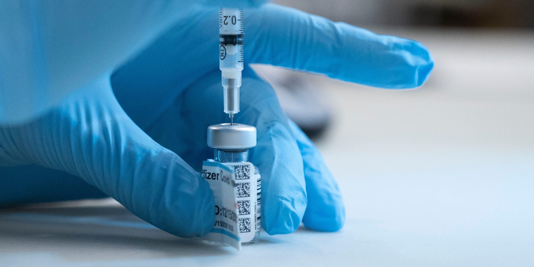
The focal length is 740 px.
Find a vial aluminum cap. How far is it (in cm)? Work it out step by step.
Position in the image: (231, 136)
Endpoints: (208, 136), (255, 136)
Size in pixels = 255 − 208 = 47 px
True size ≈ 1.3 cm
Distance from the camera = focal length × true size ÷ size in pixels = 740 × 1.3 ÷ 47 = 20.5 cm
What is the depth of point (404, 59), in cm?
23.6
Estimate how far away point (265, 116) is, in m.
0.236
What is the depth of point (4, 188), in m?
0.246
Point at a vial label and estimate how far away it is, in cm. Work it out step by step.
Position in the image: (223, 204)
Endpoints: (217, 162), (228, 244)
Size in pixels = √((228 − 217)² + (244 − 162)²) = 83 px
True size ≈ 2.2 cm
Distance from the camera = focal length × true size ÷ size in pixels = 740 × 2.2 ÷ 83 = 19.6 cm
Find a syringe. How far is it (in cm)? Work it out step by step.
Position in the image: (231, 56)
Endpoints: (231, 8), (232, 123)
Size in pixels = √((232 − 231)² + (123 − 8)²) = 115 px
True size ≈ 3.3 cm
Distance from the camera = focal length × true size ÷ size in pixels = 740 × 3.3 ÷ 115 = 21.2 cm
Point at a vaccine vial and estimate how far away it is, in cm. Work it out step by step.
Position in the image: (233, 155)
Endpoints: (228, 123), (256, 242)
Size in pixels = √((256 − 228)² + (242 − 123)²) = 122 px
True size ≈ 3.3 cm
Distance from the camera = focal length × true size ÷ size in pixels = 740 × 3.3 ÷ 122 = 20.0 cm
